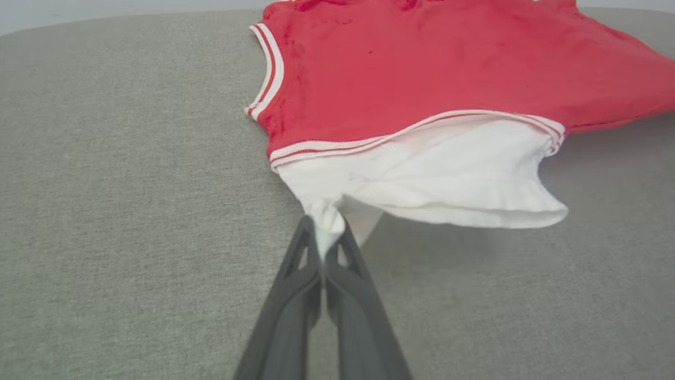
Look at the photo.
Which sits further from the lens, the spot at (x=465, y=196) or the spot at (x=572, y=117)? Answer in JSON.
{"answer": "spot at (x=572, y=117)"}
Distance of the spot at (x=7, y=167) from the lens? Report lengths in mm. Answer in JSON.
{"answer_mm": 229}
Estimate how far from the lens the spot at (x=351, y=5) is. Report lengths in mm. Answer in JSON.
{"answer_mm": 387}
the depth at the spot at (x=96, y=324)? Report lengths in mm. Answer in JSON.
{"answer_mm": 170}
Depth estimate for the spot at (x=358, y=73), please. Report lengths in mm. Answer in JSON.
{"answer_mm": 300}
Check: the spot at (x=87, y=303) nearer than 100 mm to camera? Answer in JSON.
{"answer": false}
